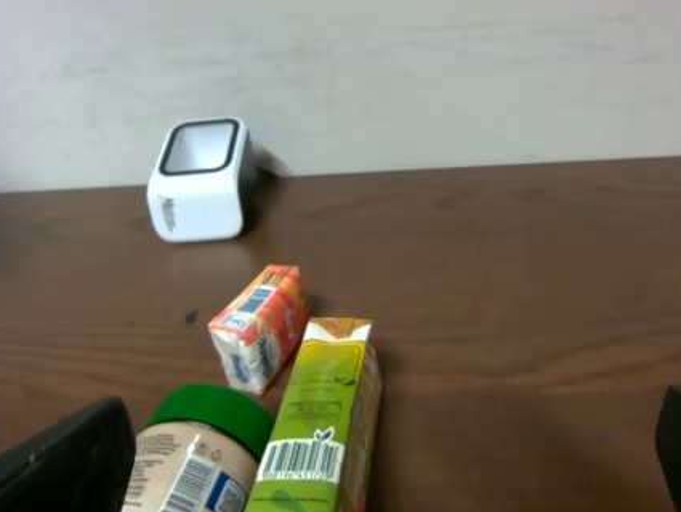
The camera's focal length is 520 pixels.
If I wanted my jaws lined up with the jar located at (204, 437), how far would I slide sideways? 8cm left
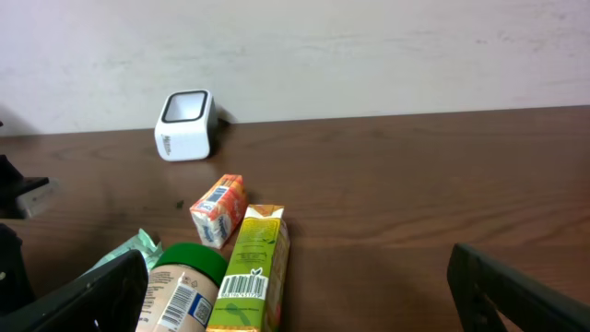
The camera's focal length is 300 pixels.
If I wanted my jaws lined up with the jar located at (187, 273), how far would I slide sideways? 8cm left
